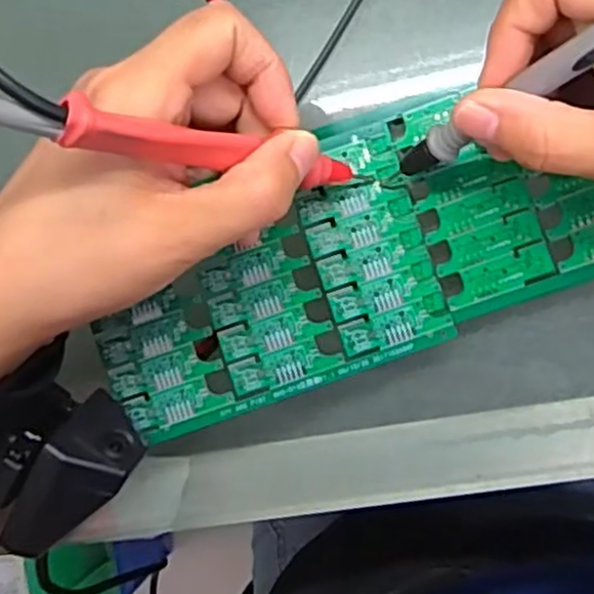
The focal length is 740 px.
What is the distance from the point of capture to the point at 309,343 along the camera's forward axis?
11.04 inches

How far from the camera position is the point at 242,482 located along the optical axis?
32.0cm

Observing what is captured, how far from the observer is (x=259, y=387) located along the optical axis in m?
0.281

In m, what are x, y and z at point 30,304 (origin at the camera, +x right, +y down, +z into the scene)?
(-0.077, 0.002, 0.220)

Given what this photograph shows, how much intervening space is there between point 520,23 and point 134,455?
0.637ft

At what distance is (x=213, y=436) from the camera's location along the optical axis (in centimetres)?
32.3

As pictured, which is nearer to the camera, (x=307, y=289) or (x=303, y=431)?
(x=307, y=289)

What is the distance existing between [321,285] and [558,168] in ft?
0.334

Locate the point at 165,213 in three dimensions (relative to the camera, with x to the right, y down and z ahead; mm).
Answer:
(-39, -25, 220)

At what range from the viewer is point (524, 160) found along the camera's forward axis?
21.6cm

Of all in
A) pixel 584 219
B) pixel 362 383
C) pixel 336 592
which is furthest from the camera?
pixel 336 592

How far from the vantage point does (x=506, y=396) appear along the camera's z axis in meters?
0.292

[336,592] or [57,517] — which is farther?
[336,592]

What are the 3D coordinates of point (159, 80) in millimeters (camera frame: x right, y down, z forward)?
(-41, -64, 216)

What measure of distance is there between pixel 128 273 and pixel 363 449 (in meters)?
0.134

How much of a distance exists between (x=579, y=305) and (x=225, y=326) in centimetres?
13.8

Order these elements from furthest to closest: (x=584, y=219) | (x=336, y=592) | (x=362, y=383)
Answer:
(x=336, y=592)
(x=362, y=383)
(x=584, y=219)

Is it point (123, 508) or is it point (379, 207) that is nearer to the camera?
point (379, 207)

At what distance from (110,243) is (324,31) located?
0.139 m

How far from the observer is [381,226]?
28.0 cm

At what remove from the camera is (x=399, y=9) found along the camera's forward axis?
11.52 inches

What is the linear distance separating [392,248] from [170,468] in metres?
0.136

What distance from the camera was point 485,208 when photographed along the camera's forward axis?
275 mm
